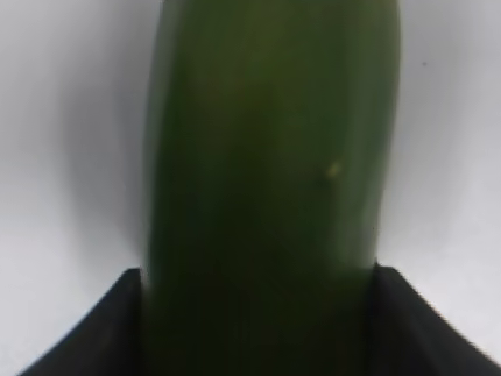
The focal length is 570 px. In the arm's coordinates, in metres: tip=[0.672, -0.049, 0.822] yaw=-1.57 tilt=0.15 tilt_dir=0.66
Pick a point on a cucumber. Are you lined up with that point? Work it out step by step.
Cucumber: pixel (277, 57)
Going straight down, the gripper lands at: (258, 306)
Gap right in the image ~ 0.004 m
Gap up in the image ~ 0.054 m
Image right, in the arm's axes = (cos(yaw), sin(yaw)) = (cos(-1.57), sin(-1.57)) = (0.001, -1.000)
Image up, in the arm's axes = (-sin(yaw), cos(yaw)) = (1.000, 0.001)
Move = gap right * image right + gap up * image up = 0.004 * (0.001, -1.000) + 0.054 * (1.000, 0.001) = (0.054, -0.004) m
Target = tip + move = (0.672, -0.049) + (0.054, -0.004) = (0.726, -0.053) m
Length of the move = sqrt(0.054**2 + (-0.004)**2) = 0.054 m
Lined up (within 0.02 m)? 0.054 >= 0.02, so no
